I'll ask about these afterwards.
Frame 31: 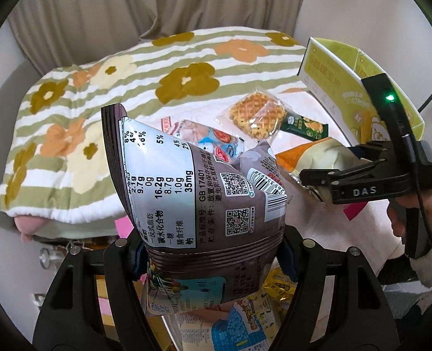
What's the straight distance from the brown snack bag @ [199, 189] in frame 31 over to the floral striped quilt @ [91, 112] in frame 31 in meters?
approx. 0.752 m
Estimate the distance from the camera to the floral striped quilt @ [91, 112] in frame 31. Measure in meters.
approx. 0.539 m
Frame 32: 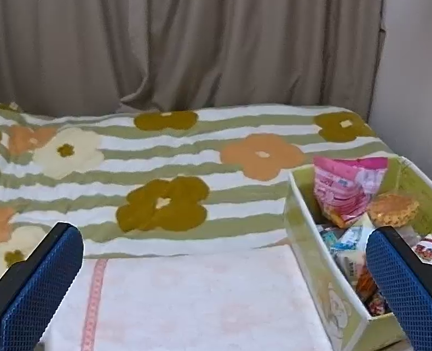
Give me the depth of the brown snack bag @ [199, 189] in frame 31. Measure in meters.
approx. 0.062 m
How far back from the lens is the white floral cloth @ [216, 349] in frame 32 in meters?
approx. 0.417 m
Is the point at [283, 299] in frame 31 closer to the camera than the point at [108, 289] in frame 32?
yes
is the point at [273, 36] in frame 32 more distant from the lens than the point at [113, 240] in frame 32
yes
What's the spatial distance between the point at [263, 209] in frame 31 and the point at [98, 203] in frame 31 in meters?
approx. 0.464 m
